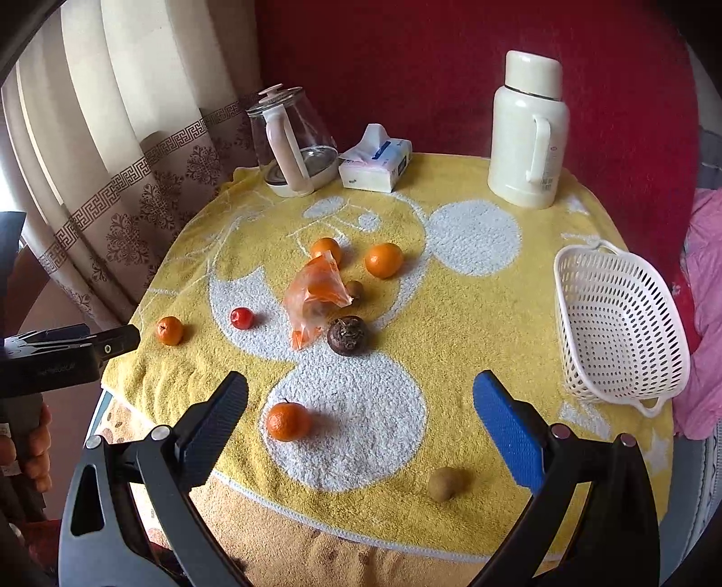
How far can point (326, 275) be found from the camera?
0.887ft

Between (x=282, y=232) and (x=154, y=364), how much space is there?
27.3 centimetres

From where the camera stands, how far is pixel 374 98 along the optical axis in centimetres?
76.3

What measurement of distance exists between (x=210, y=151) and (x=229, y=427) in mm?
849

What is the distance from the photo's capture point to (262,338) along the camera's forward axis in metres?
0.30

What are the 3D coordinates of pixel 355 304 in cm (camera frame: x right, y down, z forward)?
(-0.3, 0.9, 30.7)

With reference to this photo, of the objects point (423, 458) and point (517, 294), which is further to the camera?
point (517, 294)

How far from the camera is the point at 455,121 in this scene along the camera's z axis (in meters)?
0.71

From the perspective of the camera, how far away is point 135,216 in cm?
52.7

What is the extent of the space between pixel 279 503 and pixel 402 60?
1055 millimetres

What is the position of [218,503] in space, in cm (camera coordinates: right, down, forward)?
(-13.3, 19.8, 18.4)

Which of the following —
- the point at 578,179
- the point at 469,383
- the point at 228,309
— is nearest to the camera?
the point at 469,383

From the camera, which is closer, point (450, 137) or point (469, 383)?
point (469, 383)

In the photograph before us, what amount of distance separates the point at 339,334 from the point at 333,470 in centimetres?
12.6

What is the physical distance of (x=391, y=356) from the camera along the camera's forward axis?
0.855ft

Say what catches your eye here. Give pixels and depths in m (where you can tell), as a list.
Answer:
- empty white basket (618, 325)
- kiwi (445, 484): 0.162 m

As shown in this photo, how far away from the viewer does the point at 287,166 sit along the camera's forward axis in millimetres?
378

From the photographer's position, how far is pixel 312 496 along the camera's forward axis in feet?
0.60
